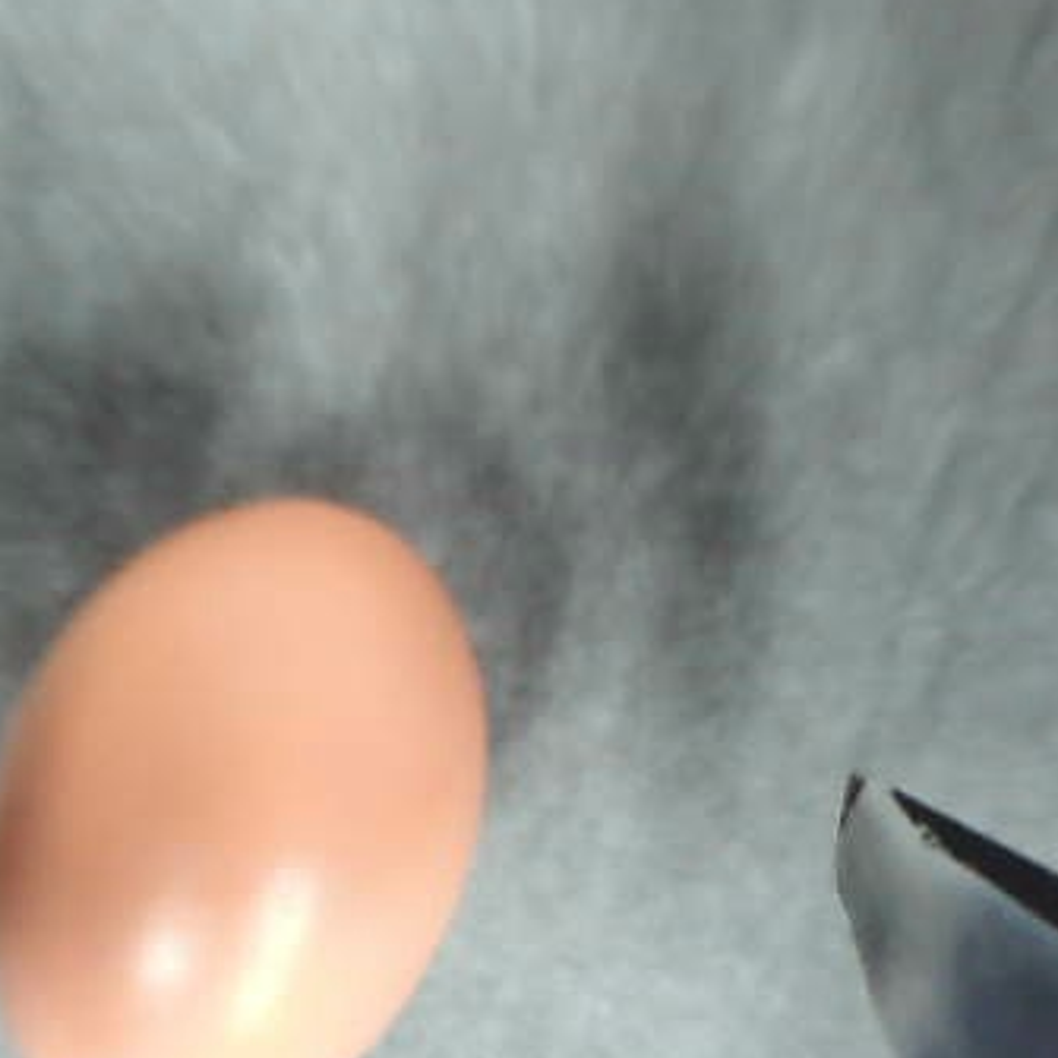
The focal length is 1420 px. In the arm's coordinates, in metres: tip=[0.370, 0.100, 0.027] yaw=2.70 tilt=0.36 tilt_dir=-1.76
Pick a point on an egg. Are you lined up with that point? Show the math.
Egg: pixel (238, 813)
Spot straight below the gripper: (349, 810)
Error right in the picture ≈ -0.007 m
Error up in the picture ≈ 0.003 m
Picture right, in the arm's axes = (cos(yaw), sin(yaw)) = (cos(2.70), sin(2.70)) = (-0.904, 0.427)
Picture up, in the arm's axes = (-sin(yaw), cos(yaw)) = (-0.427, -0.904)
Move = error right × picture right + error up × picture up = -0.007 × (-0.904, 0.427) + 0.003 × (-0.427, -0.904) = (0.005, -0.006) m
Goal = tip + move = (0.370, 0.100) + (0.005, -0.006) = (0.375, 0.094) m
Length of the move = √(0.005² + (-0.006)²) = 0.008 m
Lined up (within 0.02 m)? 0.008 < 0.02, so yes
